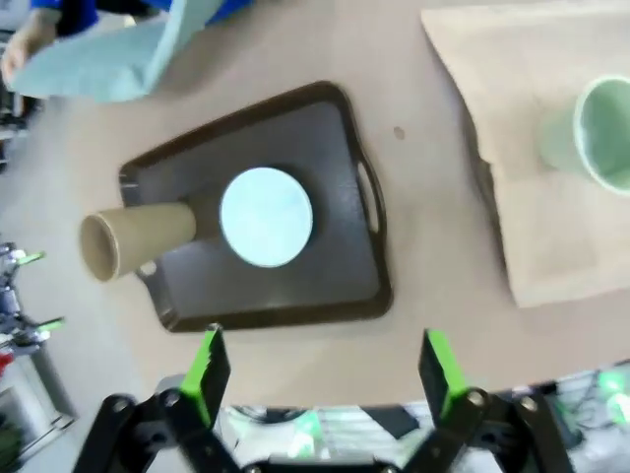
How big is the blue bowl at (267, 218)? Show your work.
Real size ≈ 11.7 cm
Edge pixels: (266, 168), (266, 267)
Size in the image = 267 − 168 = 99 px
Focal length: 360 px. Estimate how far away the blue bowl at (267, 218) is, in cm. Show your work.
Distance = focal length × real size ÷ size in the image = 360 × 11.7 ÷ 99 = 42.5 cm
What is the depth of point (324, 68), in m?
0.401
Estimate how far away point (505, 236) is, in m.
0.357
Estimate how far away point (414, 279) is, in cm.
42.8
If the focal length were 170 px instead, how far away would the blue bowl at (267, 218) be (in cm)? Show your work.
Distance = focal length × real size ÷ size in the image = 170 × 11.7 ÷ 99 = 20.1 cm
